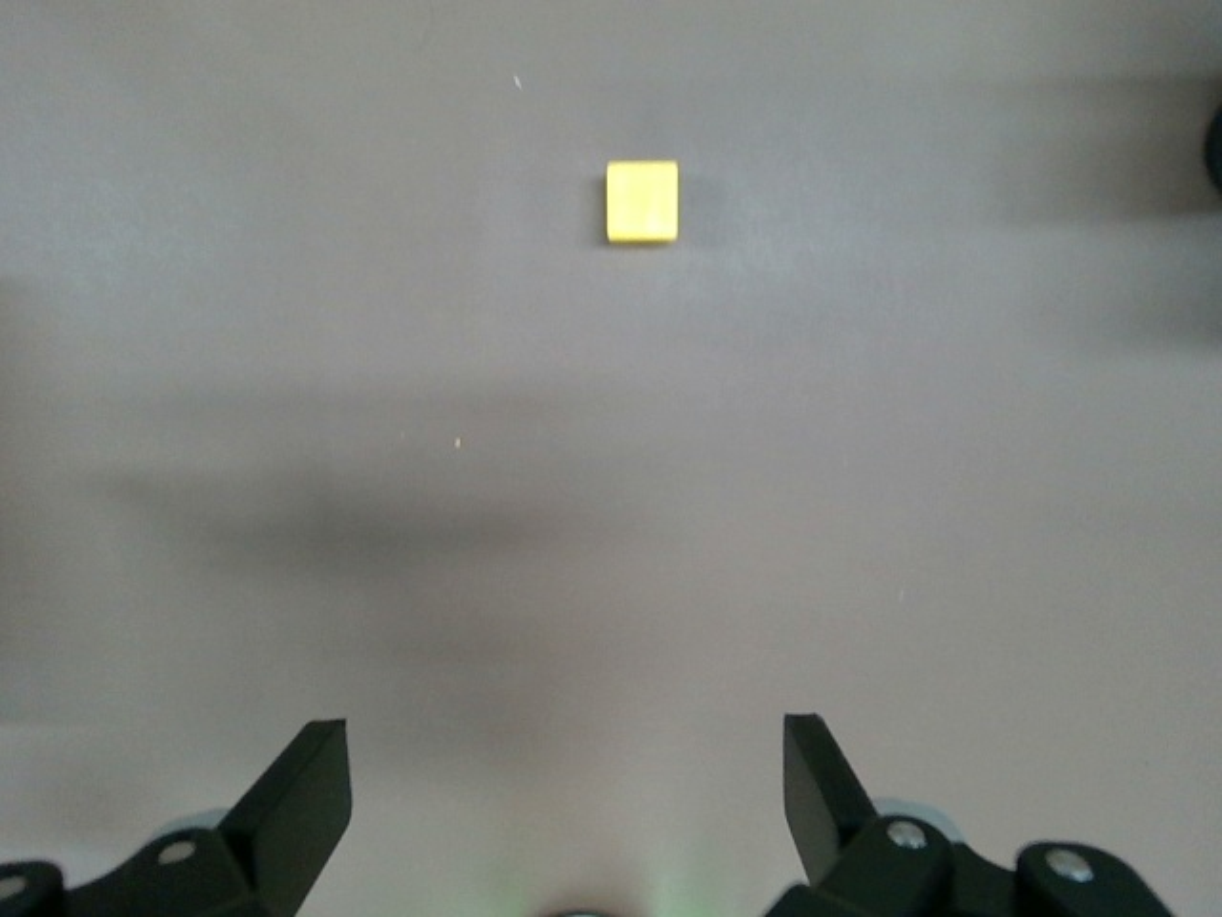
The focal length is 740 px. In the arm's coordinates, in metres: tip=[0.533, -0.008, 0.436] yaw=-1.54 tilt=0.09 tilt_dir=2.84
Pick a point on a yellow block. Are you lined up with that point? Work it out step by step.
Yellow block: pixel (642, 201)
Where the gripper would land: (612, 426)
Gap right in the picture ≈ 0.025 m
Gap up in the picture ≈ 0.165 m
Picture right, in the arm's axes = (cos(yaw), sin(yaw)) = (cos(-1.54), sin(-1.54)) = (0.031, -1.000)
Picture up, in the arm's axes = (-sin(yaw), cos(yaw)) = (1.000, 0.031)
Move = gap right × picture right + gap up × picture up = 0.025 × (0.031, -1.000) + 0.165 × (1.000, 0.031) = (0.166, -0.020) m
Target = tip + move = (0.533, -0.008) + (0.166, -0.020) = (0.699, -0.028) m
Length of the move = √(0.166² + (-0.020)²) = 0.167 m
Lined up (within 0.02 m)? 0.167 ≥ 0.02, so no
